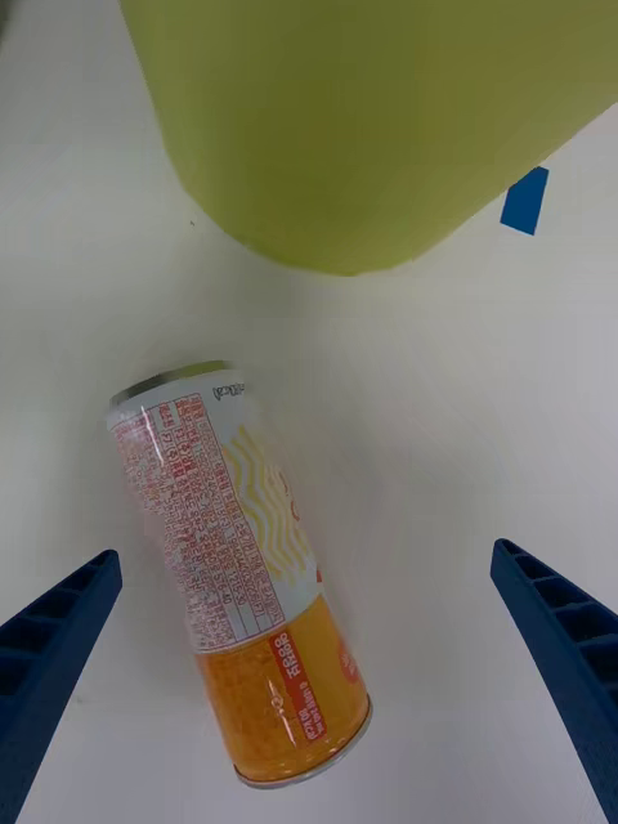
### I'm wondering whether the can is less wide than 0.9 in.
no

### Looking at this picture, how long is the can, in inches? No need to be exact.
5 in

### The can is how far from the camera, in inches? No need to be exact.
6 in

